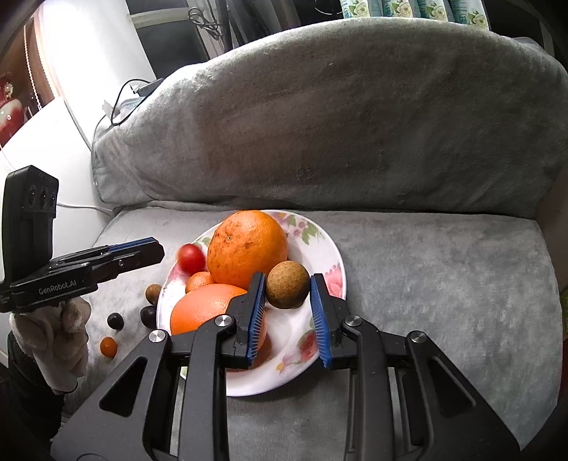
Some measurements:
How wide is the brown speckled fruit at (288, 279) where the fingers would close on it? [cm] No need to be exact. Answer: 2 cm
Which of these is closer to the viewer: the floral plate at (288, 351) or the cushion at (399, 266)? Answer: The floral plate
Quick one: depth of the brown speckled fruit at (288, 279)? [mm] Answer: 111 mm
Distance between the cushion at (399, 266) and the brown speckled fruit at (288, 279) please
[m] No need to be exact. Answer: 0.12 m
